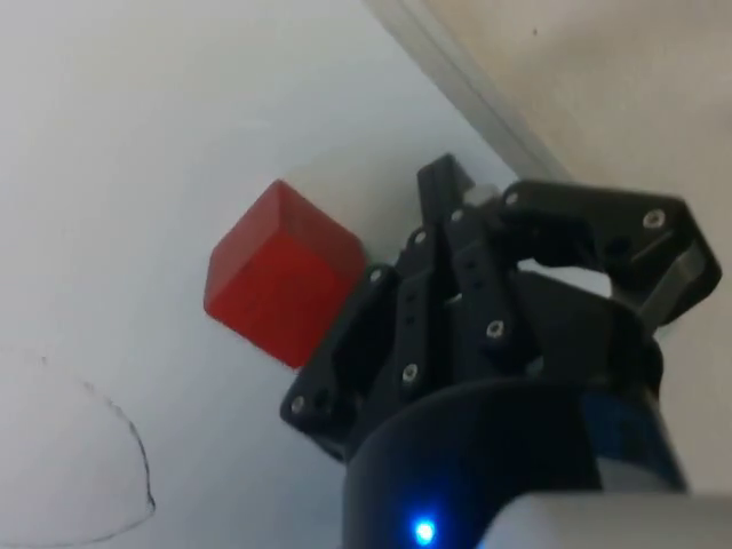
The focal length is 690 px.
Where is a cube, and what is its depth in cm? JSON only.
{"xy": [280, 276], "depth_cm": 26.8}
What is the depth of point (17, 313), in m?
0.326
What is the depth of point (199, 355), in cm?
34.9
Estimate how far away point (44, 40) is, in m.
0.266
